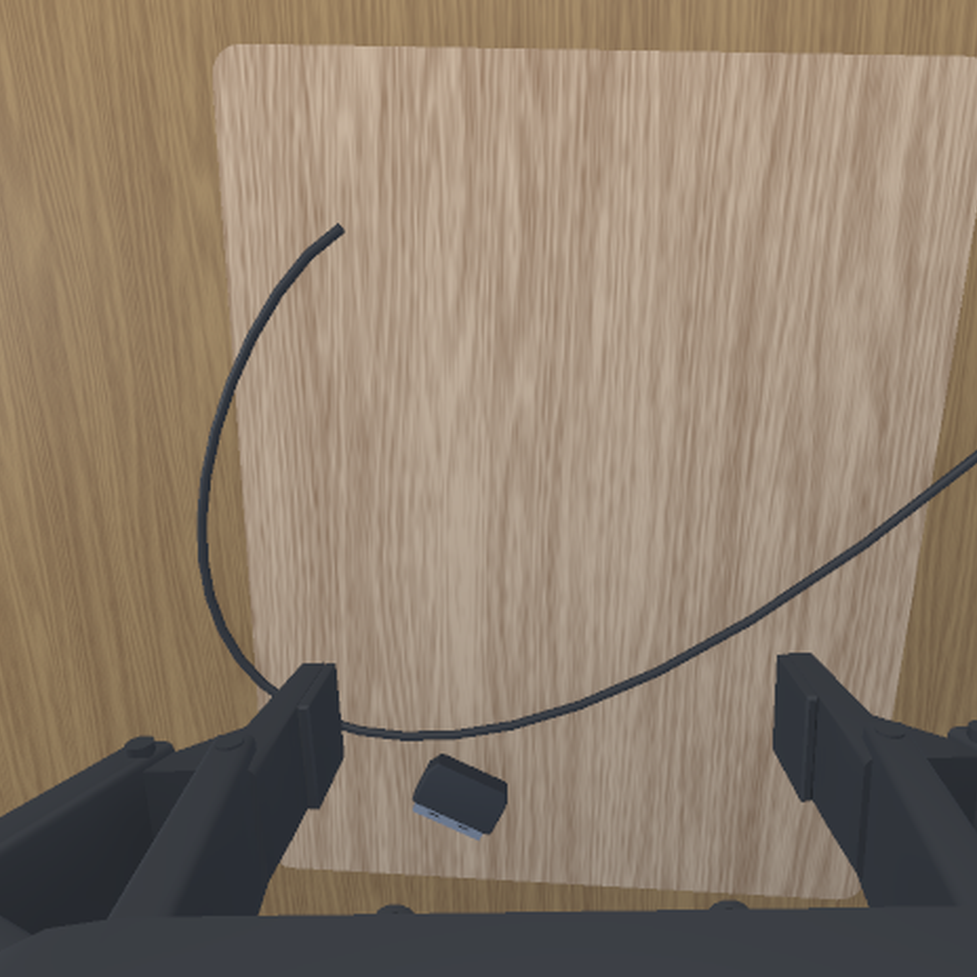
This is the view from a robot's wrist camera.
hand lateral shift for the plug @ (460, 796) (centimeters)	4.0 left
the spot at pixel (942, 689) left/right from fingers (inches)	6.6 right
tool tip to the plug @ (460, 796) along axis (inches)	5.8
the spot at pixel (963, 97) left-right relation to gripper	right
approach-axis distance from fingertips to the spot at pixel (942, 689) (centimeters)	15.2
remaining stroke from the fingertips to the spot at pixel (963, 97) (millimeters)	144
